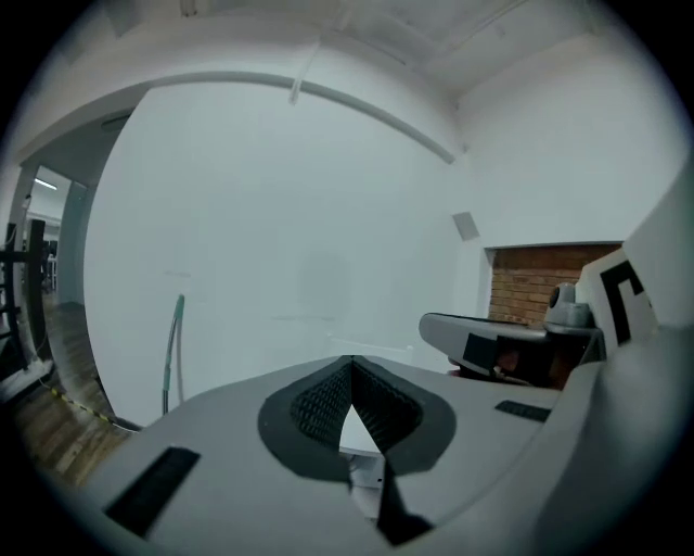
How far does the surface at (203, 229) lie from the point of view of this shot (centimetres)? Use a full sentence.
=> From the viewpoint of this photo, the surface at (203, 229) is 52 centimeters away.
Need the farther of the surface at (451, 268) and the surface at (285, 188) from the camera. Use a full sentence.
=> Depth comparison of the surface at (451, 268) and the surface at (285, 188): the farther is the surface at (451, 268).
Measure the straight-line distance from the surface at (472, 226) to the surface at (493, 273). Answer in centimetres. Use a full sentence.
=> Measured point to point, the surface at (472, 226) and the surface at (493, 273) are 44 centimeters apart.
